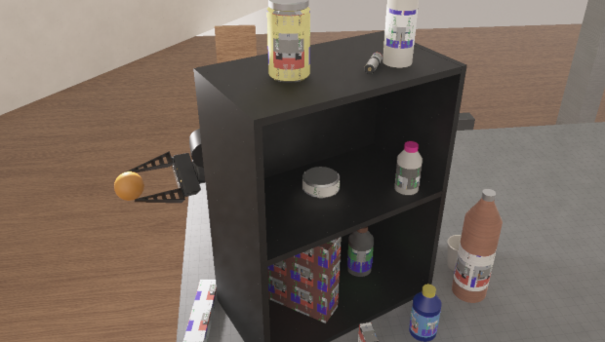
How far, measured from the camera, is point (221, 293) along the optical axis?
1.362m

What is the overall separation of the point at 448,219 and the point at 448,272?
0.240 m

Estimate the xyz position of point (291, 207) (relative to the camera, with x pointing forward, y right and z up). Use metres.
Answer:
(1.204, -0.024, -0.079)

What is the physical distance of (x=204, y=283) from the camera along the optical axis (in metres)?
1.410

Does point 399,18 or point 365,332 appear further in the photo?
point 365,332

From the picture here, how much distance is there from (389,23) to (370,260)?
2.143 feet

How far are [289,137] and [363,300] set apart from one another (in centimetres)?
45.5

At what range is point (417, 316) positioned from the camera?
1266mm

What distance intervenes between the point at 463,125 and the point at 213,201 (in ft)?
6.240

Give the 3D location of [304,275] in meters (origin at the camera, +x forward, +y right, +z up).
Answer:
(1.280, 0.006, -0.241)

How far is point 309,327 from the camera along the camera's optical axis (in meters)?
1.314

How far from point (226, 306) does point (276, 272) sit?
0.149 meters

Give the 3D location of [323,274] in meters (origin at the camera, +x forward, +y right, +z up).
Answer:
(1.247, 0.048, -0.233)

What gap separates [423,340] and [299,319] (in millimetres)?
297

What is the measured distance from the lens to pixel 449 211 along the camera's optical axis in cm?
172.4

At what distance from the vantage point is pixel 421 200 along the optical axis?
4.035ft

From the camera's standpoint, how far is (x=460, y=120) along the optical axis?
276.5cm

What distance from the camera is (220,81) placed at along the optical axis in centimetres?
102.2

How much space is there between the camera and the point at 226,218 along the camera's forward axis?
1.155 m
